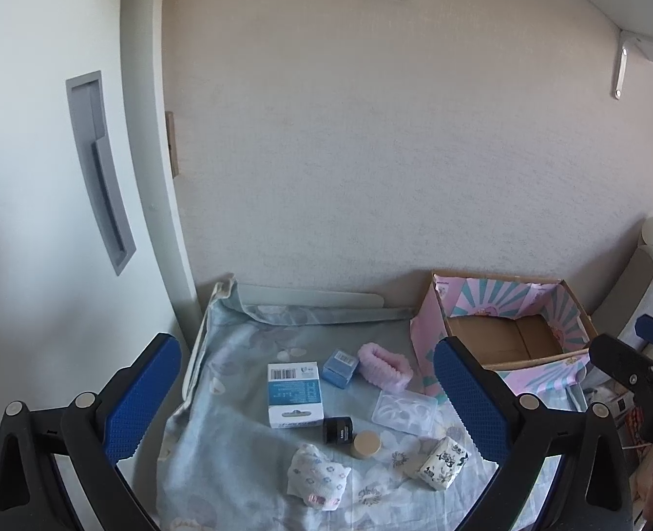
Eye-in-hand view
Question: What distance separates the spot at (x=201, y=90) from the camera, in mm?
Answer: The depth is 279 millimetres.

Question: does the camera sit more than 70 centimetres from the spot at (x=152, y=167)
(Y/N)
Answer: N.

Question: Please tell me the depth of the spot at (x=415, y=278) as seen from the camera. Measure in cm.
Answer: Roughly 46.1 centimetres.

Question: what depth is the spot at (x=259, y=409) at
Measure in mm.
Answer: 364 millimetres.

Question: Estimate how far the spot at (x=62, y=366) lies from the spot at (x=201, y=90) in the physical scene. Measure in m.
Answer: 0.319 metres

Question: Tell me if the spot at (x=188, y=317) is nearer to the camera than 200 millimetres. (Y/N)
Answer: N.

